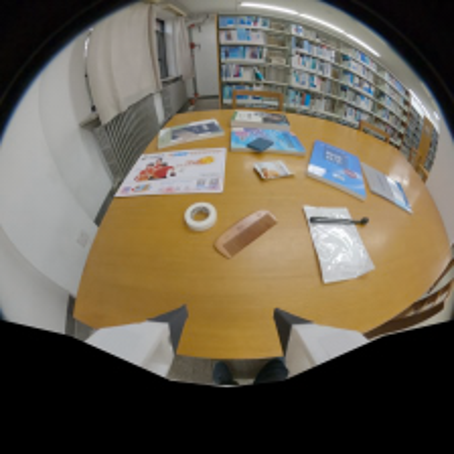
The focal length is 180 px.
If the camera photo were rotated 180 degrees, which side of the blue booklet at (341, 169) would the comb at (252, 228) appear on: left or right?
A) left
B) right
B) right
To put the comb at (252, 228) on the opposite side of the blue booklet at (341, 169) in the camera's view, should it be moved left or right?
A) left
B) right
B) right
